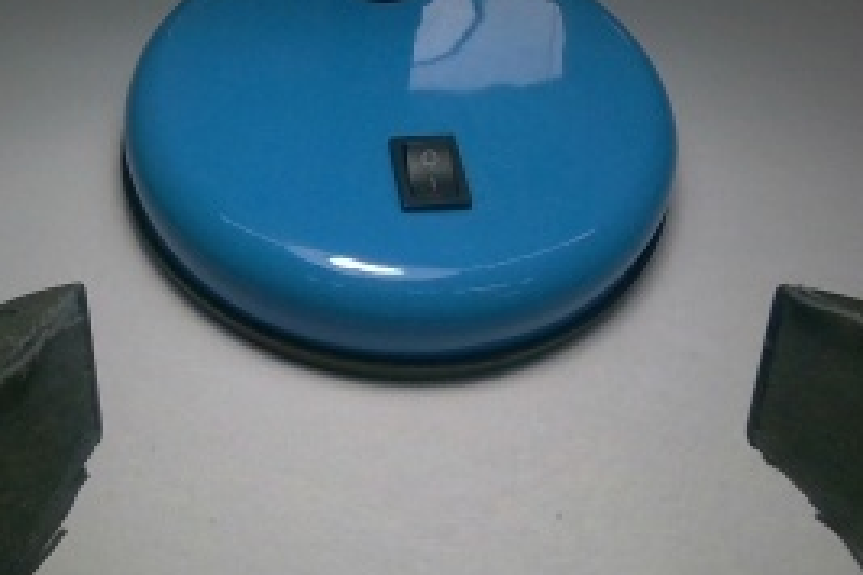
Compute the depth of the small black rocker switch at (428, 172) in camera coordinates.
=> 6.0 inches
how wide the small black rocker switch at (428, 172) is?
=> 0.6 inches
